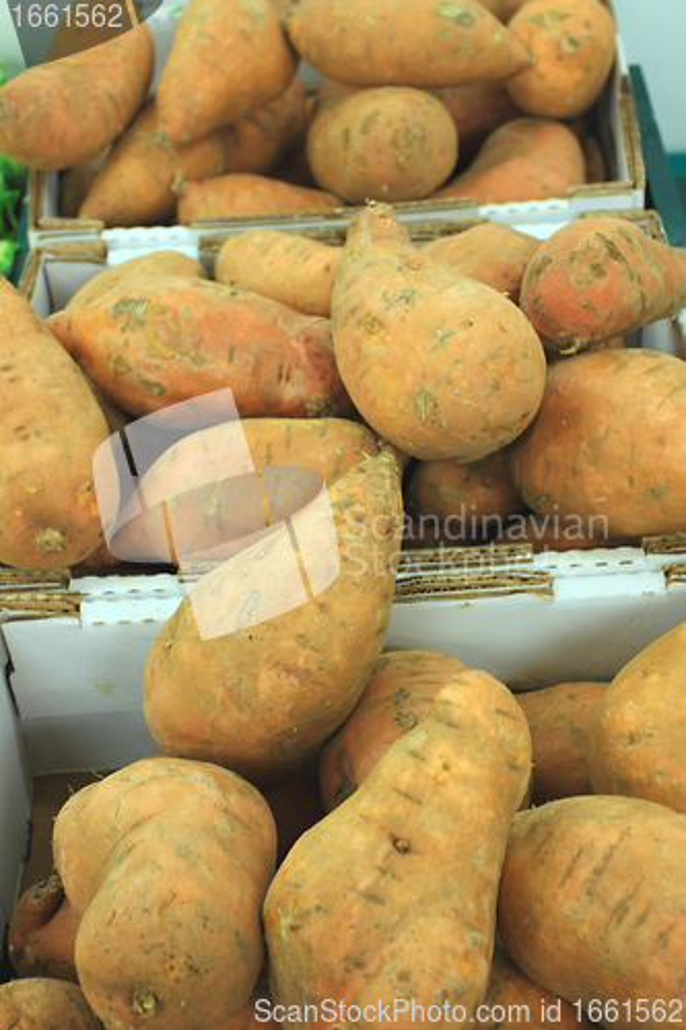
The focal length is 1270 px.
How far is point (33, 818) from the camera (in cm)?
69.4
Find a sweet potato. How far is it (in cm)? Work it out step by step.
Position in the image: (285, 645)
Edges: (186, 752), (396, 464)
Size in pixels = √((396 − 186)² + (752 − 464)²) = 356 px
Physical size ≈ 16.0 cm
Depth = focal length × physical size ÷ size in pixels = 1270 × 16.0 ÷ 356 = 57.1 cm
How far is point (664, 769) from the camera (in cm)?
55.2
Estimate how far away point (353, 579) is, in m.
0.570
